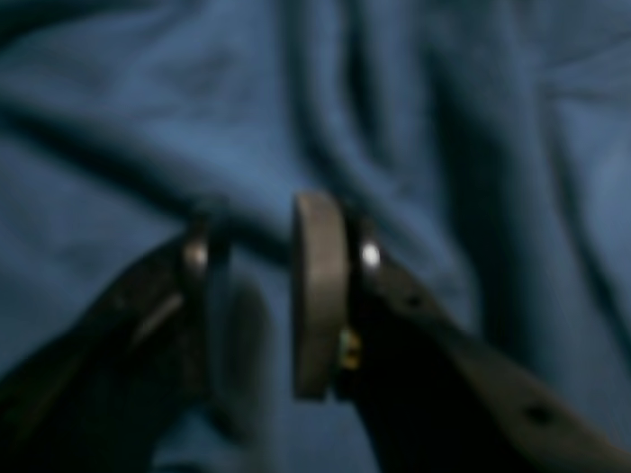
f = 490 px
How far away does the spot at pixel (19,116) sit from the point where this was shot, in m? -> That's 0.122m.
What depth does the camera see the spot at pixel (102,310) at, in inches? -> Its depth is about 3.1in.
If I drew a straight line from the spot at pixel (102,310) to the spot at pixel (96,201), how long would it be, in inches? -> It's about 2.4in.
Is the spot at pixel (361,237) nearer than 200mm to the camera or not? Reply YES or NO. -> YES.
